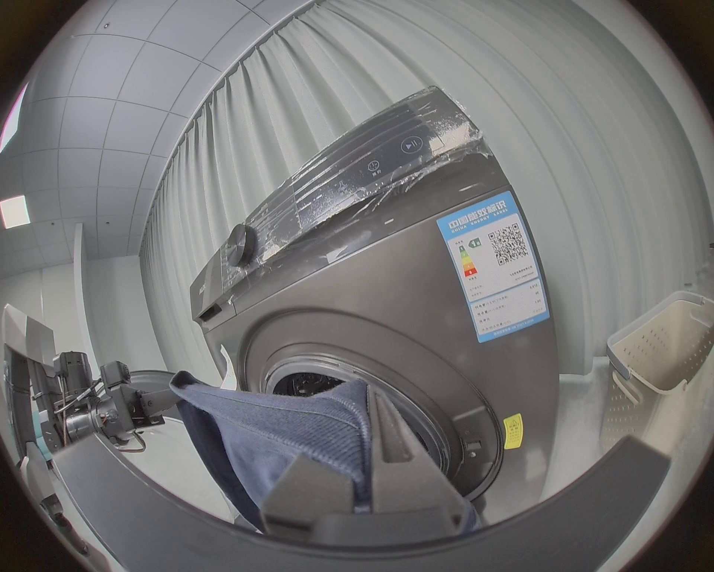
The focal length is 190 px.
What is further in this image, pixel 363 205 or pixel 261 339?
pixel 261 339

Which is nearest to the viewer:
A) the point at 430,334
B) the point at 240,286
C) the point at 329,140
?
the point at 430,334

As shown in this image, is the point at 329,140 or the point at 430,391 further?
the point at 329,140

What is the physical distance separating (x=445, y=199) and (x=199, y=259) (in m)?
1.691

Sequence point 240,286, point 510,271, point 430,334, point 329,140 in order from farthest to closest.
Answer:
point 329,140, point 240,286, point 430,334, point 510,271

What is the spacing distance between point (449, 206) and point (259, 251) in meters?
0.224

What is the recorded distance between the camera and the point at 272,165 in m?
0.873

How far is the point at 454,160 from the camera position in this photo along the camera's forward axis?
0.130m

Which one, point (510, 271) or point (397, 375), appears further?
point (397, 375)

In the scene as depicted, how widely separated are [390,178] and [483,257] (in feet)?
0.336

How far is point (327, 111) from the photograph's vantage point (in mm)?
731

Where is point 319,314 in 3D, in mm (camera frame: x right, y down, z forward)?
(-43, 33, 220)

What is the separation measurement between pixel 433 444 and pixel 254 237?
34.8 centimetres

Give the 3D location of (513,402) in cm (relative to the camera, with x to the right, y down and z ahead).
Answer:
(15.5, 11.6, 14.1)

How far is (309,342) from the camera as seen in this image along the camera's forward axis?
24.2cm

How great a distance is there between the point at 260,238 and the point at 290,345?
0.153m

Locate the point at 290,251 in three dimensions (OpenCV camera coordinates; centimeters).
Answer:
(-7.6, -3.9, 21.3)

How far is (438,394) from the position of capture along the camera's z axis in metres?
0.180

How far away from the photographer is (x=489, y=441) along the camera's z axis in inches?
6.14

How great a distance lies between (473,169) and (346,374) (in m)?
0.246

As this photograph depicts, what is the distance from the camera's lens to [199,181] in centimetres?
119.2

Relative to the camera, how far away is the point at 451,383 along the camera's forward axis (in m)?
0.171

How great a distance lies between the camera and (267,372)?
11.30 inches
